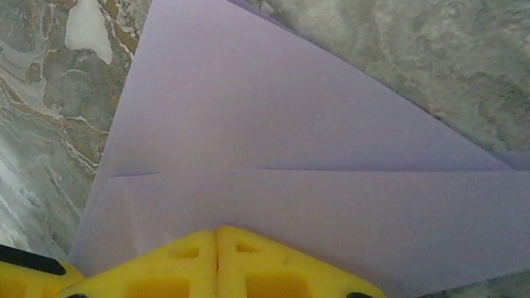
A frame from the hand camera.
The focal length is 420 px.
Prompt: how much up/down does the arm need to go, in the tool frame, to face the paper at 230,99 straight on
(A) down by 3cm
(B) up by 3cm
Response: (B)

